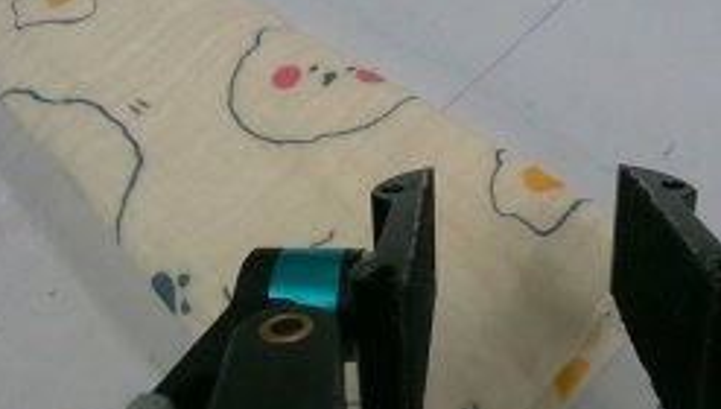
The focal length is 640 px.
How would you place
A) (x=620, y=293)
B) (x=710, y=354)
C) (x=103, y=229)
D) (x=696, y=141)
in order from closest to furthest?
(x=710, y=354)
(x=620, y=293)
(x=696, y=141)
(x=103, y=229)

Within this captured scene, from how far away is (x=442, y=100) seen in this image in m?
0.173

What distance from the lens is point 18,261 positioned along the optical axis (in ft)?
0.639

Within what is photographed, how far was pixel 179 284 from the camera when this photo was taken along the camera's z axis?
5.54 inches

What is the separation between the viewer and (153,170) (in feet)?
0.525

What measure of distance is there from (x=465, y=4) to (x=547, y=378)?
12.3cm

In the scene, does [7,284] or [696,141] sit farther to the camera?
[7,284]

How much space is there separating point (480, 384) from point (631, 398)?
3.6 centimetres

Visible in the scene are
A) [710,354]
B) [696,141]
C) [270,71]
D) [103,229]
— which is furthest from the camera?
[103,229]

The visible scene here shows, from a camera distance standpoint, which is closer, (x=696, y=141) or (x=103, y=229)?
(x=696, y=141)

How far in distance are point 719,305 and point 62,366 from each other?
0.515ft

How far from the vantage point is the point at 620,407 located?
11.8 cm

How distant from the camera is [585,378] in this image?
11.8 centimetres

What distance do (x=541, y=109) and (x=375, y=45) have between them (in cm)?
5.8

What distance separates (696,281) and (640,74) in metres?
0.105

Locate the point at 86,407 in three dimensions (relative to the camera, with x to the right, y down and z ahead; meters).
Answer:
(-0.063, 0.048, 0.161)

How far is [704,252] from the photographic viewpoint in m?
0.067

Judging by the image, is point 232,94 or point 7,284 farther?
point 7,284

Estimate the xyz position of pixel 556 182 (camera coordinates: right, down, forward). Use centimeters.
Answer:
(4.1, -0.5, 12.9)

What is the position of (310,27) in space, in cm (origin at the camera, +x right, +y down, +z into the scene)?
(-1.5, -5.6, 20.7)

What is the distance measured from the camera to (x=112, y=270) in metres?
0.181

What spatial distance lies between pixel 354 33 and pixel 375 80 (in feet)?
0.154

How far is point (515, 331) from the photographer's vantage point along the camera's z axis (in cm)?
11.2
